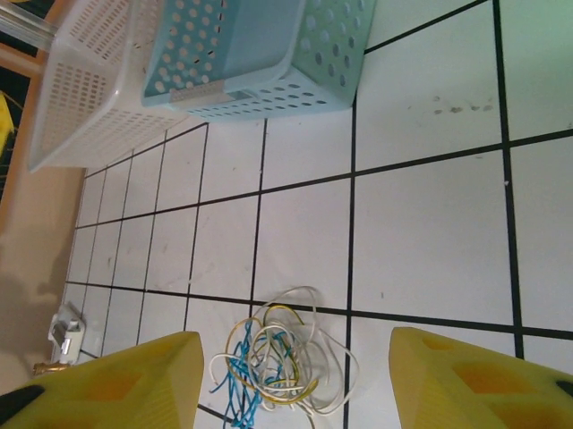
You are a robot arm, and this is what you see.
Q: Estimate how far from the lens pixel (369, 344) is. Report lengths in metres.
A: About 0.230 metres from the camera.
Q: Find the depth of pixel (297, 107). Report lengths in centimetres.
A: Pixel (297, 107) sits about 28.9 centimetres away.
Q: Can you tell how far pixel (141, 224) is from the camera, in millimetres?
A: Its depth is about 482 millimetres.
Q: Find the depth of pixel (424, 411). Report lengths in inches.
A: It's roughly 2.8 inches from the lens.
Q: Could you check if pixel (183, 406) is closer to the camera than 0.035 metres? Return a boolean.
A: False
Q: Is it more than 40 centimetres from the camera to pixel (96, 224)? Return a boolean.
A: True
